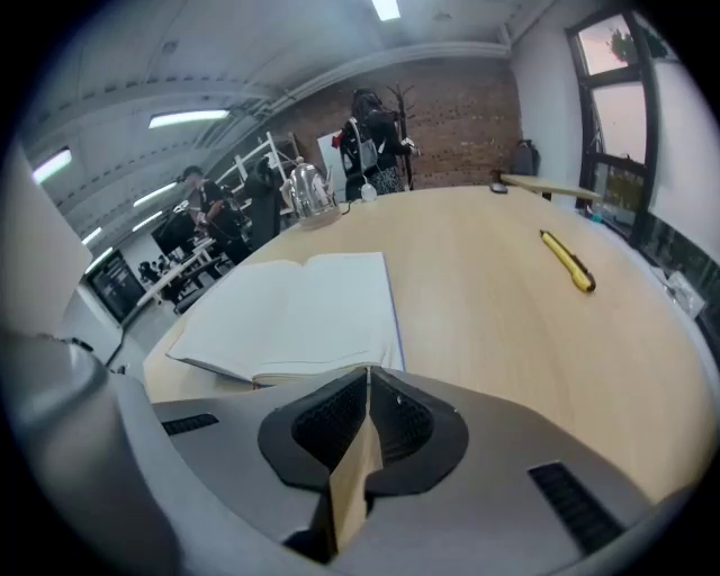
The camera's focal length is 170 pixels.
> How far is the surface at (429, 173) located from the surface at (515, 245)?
2955 mm
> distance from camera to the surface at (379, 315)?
172 mm
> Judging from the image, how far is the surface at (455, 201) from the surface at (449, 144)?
2710 mm
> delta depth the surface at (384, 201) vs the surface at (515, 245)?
395 mm
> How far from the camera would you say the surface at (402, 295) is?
201 mm
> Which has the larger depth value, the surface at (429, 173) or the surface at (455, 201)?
the surface at (429, 173)
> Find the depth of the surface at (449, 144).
2031 mm
